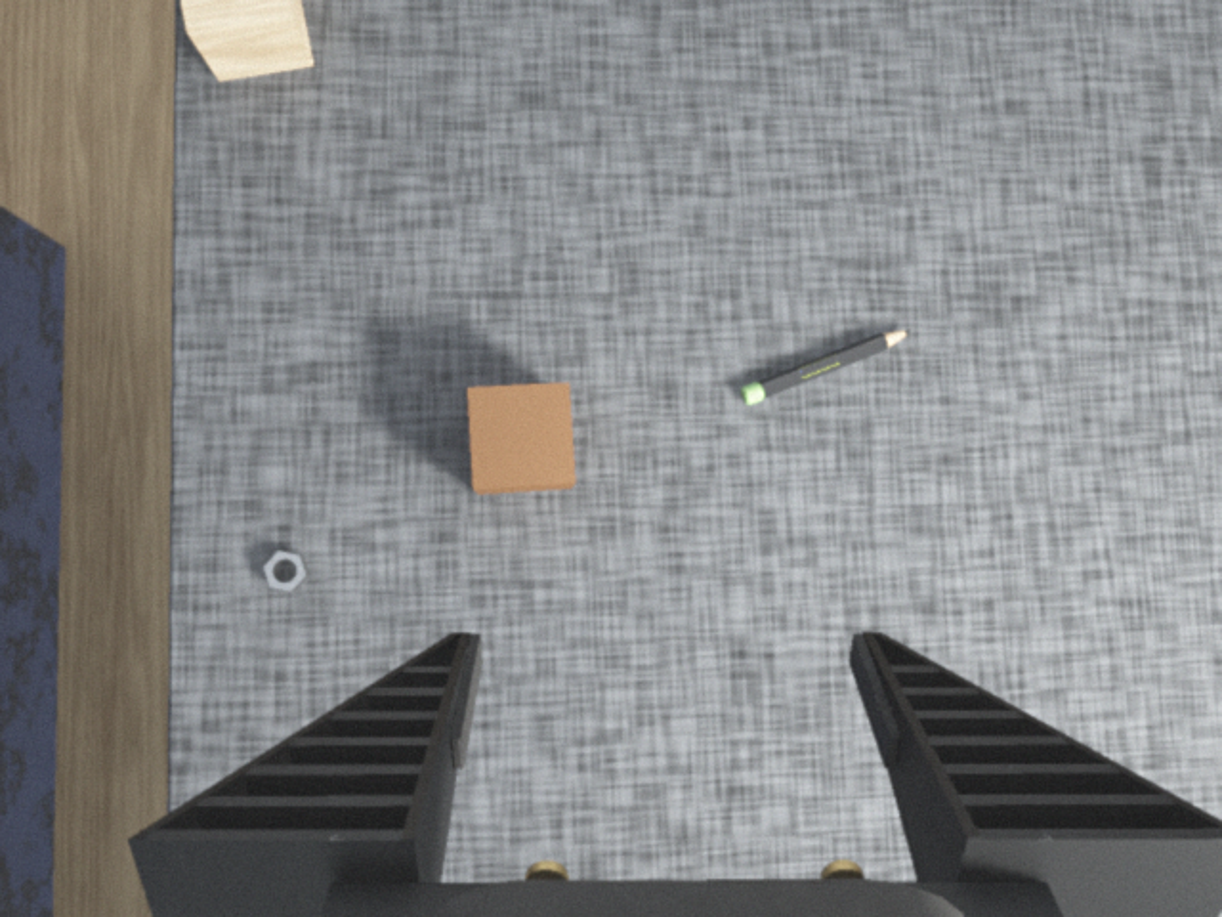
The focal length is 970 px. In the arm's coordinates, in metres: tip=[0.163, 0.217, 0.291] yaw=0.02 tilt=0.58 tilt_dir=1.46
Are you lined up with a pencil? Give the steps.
Pencil: pixel (820, 365)
Going straight down, the gripper lands at: (578, 583)
Error right in the picture ≈ 0.112 m
Error up in the picture ≈ 0.101 m
Picture right, in the arm's axes = (cos(yaw), sin(yaw)) = (cos(0.02), sin(0.02)) = (1.000, 0.020)
Picture up, in the arm's axes = (-sin(yaw), cos(yaw)) = (-0.020, 1.000)
Move = error right * picture right + error up * picture up = 0.112 * (1.000, 0.020) + 0.101 * (-0.020, 1.000) = (0.110, 0.103) m
New position = tip + move = (0.163, 0.217) + (0.110, 0.103) = (0.273, 0.320) m
Length of the move = sqrt(0.110^2 + 0.103^2) = 0.151 m
Lined up (within 0.02 m)? 0.151 >= 0.02, so no
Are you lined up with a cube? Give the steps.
Cube: pixel (522, 438)
Going straight down, the gripper lands at: (578, 583)
Error right in the picture ≈ -0.027 m
Error up in the picture ≈ 0.062 m
Picture right, in the arm's axes = (cos(yaw), sin(yaw)) = (cos(0.02), sin(0.02)) = (1.000, 0.020)
Picture up, in the arm's axes = (-sin(yaw), cos(yaw)) = (-0.020, 1.000)
Move = error right * picture right + error up * picture up = -0.027 * (1.000, 0.020) + 0.062 * (-0.020, 1.000) = (-0.028, 0.061) m
New position = tip + move = (0.163, 0.217) + (-0.028, 0.061) = (0.135, 0.278) m
Length of the move = sqrt((-0.028)^2 + 0.061^2) = 0.067 m
Lined up (within 0.02 m)? 0.067 >= 0.02, so no
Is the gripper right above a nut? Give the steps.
Nut: pixel (273, 566)
Going straight down, the gripper lands at: (578, 583)
Error right in the picture ≈ -0.135 m
Error up in the picture ≈ 0.009 m
Picture right, in the arm's axes = (cos(yaw), sin(yaw)) = (cos(0.02), sin(0.02)) = (1.000, 0.020)
Picture up, in the arm's axes = (-sin(yaw), cos(yaw)) = (-0.020, 1.000)
Move = error right * picture right + error up * picture up = -0.135 * (1.000, 0.020) + 0.009 * (-0.020, 1.000) = (-0.135, 0.006) m
New position = tip + move = (0.163, 0.217) + (-0.135, 0.006) = (0.028, 0.223) m
Length of the move = sqrt((-0.135)^2 + 0.006^2) = 0.135 m
Lined up (within 0.02 m)? 0.135 >= 0.02, so no
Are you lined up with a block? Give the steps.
Block: pixel (249, 35)
Going straight down, the gripper lands at: (578, 583)
Error right in the picture ≈ -0.145 m
Error up in the picture ≈ 0.237 m
Picture right, in the arm's axes = (cos(yaw), sin(yaw)) = (cos(0.02), sin(0.02)) = (1.000, 0.020)
Picture up, in the arm's axes = (-sin(yaw), cos(yaw)) = (-0.020, 1.000)
Move = error right * picture right + error up * picture up = -0.145 * (1.000, 0.020) + 0.237 * (-0.020, 1.000) = (-0.150, 0.234) m
New position = tip + move = (0.163, 0.217) + (-0.150, 0.234) = (0.013, 0.451) m
Length of the move = sqrt((-0.150)^2 + 0.234^2) = 0.278 m
Lined up (within 0.02 m)? 0.278 >= 0.02, so no
